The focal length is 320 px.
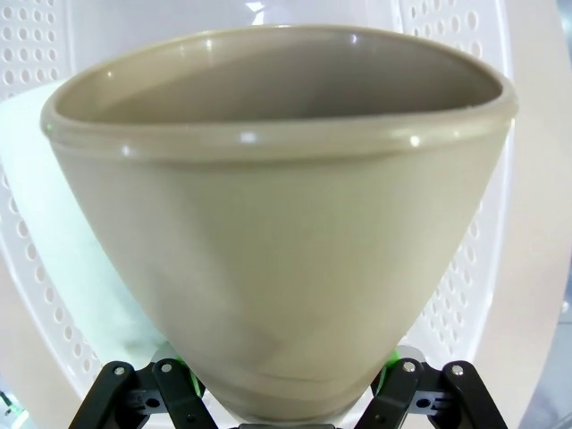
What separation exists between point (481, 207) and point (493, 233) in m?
0.02

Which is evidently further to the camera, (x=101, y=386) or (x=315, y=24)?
(x=315, y=24)

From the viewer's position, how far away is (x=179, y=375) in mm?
92

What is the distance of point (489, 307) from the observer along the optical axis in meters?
0.21

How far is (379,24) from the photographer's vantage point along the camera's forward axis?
155 mm

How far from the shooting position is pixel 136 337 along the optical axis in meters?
0.21

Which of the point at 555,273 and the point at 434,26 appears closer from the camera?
the point at 434,26

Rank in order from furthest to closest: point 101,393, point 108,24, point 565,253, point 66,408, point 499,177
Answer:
1. point 66,408
2. point 565,253
3. point 499,177
4. point 108,24
5. point 101,393

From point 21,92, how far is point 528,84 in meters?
0.35

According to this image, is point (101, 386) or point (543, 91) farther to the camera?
point (543, 91)

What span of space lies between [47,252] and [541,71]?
0.38m

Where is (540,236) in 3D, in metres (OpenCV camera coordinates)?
(0.197, 0.009, 0.197)

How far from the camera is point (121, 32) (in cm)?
15.0

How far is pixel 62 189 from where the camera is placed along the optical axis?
0.579 feet

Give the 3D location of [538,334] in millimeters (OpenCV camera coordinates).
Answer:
(238, 103, 228)

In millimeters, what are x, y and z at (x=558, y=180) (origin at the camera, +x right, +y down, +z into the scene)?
(208, -34, 184)

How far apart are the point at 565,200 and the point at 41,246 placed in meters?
0.40

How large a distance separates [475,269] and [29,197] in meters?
0.32

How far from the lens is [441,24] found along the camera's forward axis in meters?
0.15

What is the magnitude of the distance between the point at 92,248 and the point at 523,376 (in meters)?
0.40

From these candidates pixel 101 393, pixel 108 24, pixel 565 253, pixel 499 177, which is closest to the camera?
pixel 101 393

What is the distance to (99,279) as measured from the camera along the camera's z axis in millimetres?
196

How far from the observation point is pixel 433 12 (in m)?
0.15
